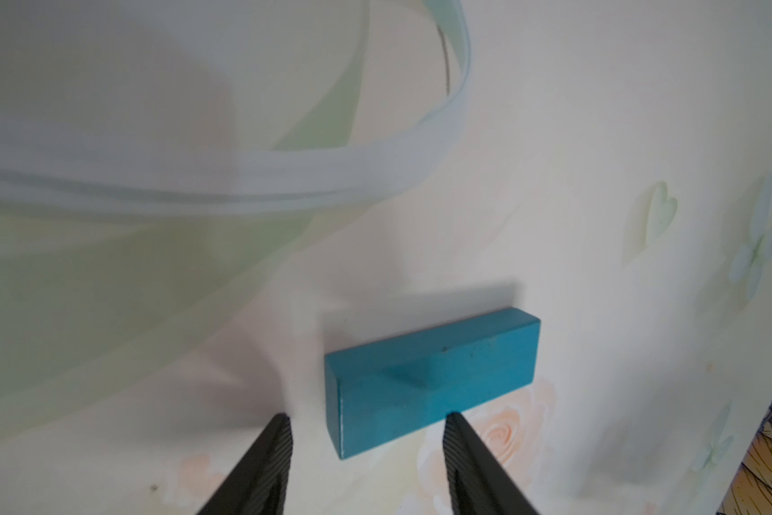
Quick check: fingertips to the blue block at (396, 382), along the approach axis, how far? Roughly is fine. 1 cm.
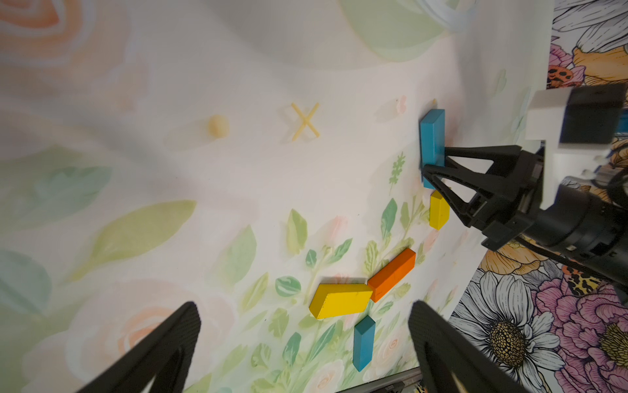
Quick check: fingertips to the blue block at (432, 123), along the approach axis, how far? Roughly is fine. 18 cm.
